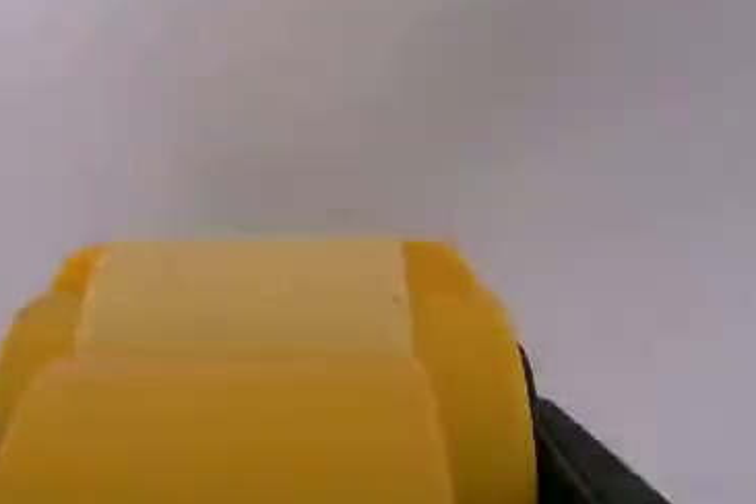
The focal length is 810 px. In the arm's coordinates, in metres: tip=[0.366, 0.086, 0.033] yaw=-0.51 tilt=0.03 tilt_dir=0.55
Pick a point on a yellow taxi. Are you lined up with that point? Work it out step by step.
Yellow taxi: pixel (219, 474)
Where the gripper would land: (262, 187)
Offset right in the image ≈ -0.004 m
Offset up in the image ≈ 0.025 m, ignoring height (the point only appears below the landing spot because of the viewpoint)
Image right, in the arm's axes = (cos(yaw), sin(yaw)) = (cos(-0.51), sin(-0.51)) = (0.873, -0.488)
Image up, in the arm's axes = (-sin(yaw), cos(yaw)) = (0.488, 0.873)
Move = offset right · image right + offset up · image up = -0.004 · (0.873, -0.488) + 0.025 · (0.488, 0.873) = (0.009, 0.024) m
Target = tip + move = (0.366, 0.086) + (0.009, 0.024) = (0.375, 0.110) m
Length of the move = √(0.009² + 0.024²) = 0.026 m
Lined up (within 0.02 m)? 0.026 ≥ 0.02, so no
